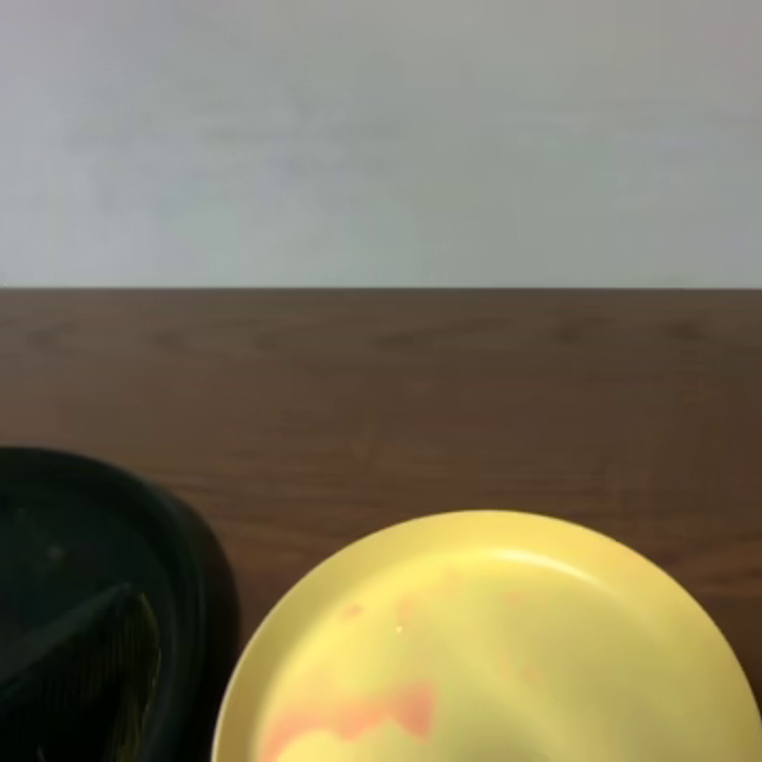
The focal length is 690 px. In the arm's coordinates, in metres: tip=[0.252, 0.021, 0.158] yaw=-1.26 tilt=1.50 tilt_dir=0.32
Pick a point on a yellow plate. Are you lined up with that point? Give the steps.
Yellow plate: pixel (492, 644)
Spot straight below the gripper: below the picture
Offset right in the picture ≈ -0.001 m
Offset up in the picture ≈ 0.134 m
Picture right, in the arm's axes = (cos(yaw), sin(yaw)) = (cos(-1.26), sin(-1.26)) = (0.306, -0.952)
Picture up, in the arm's axes = (-sin(yaw), cos(yaw)) = (0.952, 0.306)
Move = offset right * picture right + offset up * picture up = -0.001 * (0.306, -0.952) + 0.134 * (0.952, 0.306) = (0.127, 0.042) m
New position = tip + move = (0.252, 0.021) + (0.127, 0.042) = (0.379, 0.063) m
Distance to move = sqrt(0.127^2 + 0.042^2) = 0.134 m
Lined up (within 0.02 m)? 0.134 >= 0.02, so no
